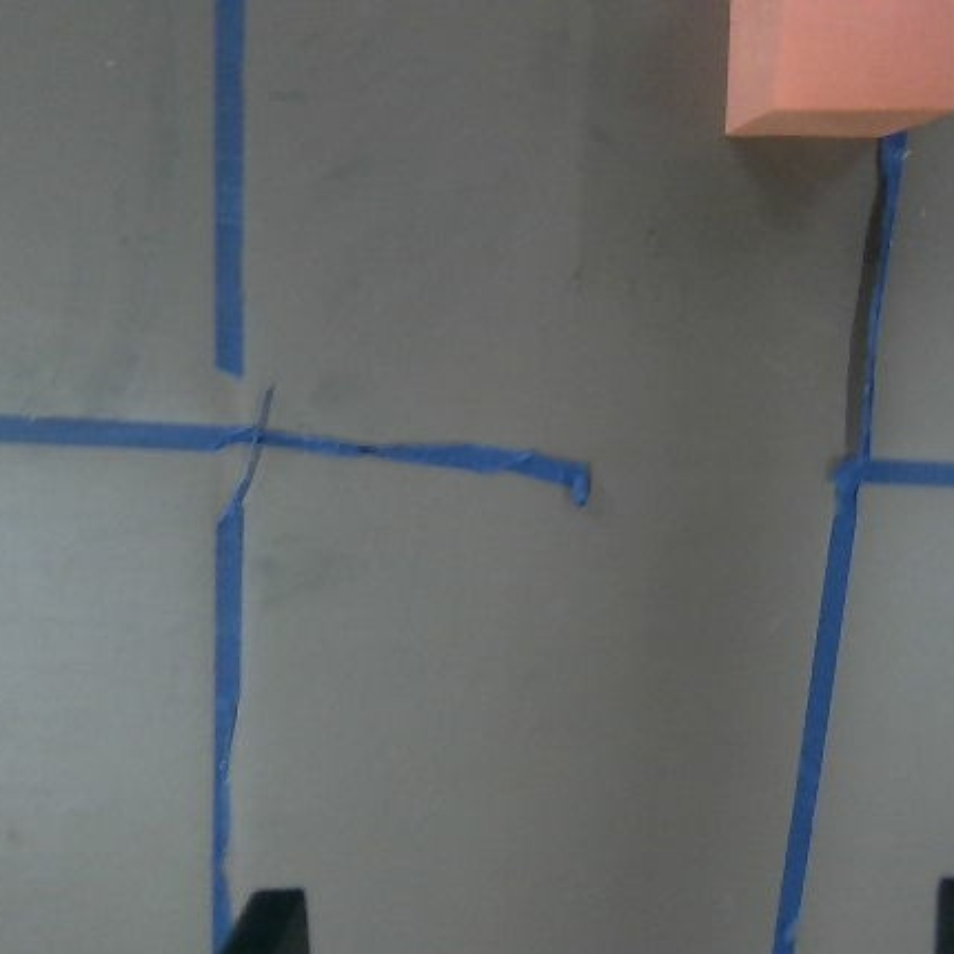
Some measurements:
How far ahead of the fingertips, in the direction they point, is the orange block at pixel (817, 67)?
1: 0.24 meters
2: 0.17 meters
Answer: 2
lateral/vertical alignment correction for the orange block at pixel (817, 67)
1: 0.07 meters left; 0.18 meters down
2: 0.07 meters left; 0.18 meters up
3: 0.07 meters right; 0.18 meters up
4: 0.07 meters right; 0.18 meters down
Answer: 3
